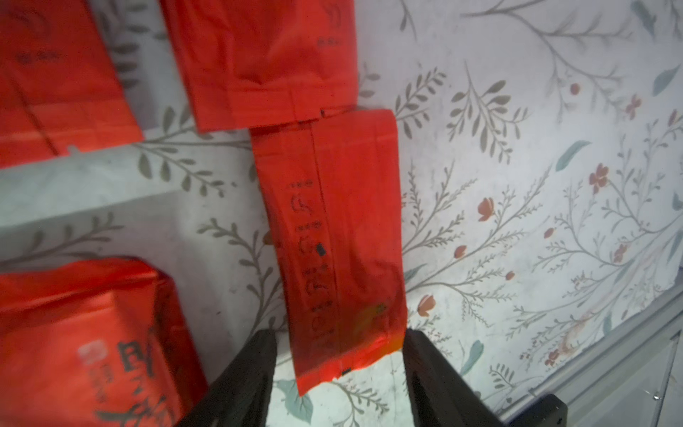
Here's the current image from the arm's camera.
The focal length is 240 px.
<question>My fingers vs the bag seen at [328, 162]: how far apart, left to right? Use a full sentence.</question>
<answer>Seen from the wrist camera, the bag seen at [328, 162] is offset from the fingertips by 4 millimeters to the left.</answer>
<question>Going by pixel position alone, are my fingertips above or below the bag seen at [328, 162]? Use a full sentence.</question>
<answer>The fingertips appear below the bag seen at [328, 162] in the picture.</answer>
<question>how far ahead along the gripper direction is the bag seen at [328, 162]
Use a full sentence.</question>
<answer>The along-axis distance from the fingertips to the bag seen at [328, 162] works out to 16 millimeters.</answer>
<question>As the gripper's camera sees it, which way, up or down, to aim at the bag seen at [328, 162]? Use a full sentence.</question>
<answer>As shown by the wrist cam, the gripper reaches the bag seen at [328, 162] in aim by moving up.</answer>
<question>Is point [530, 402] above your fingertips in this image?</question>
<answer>No.</answer>
